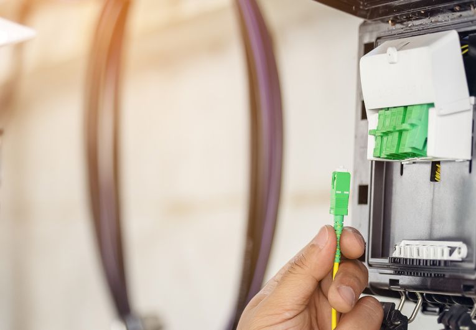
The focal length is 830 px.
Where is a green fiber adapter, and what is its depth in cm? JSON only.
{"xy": [340, 203], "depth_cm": 51.3}
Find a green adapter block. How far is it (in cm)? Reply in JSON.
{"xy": [401, 132], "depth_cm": 50.5}
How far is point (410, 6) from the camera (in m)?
0.532
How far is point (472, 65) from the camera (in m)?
0.506
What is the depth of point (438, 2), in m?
0.518
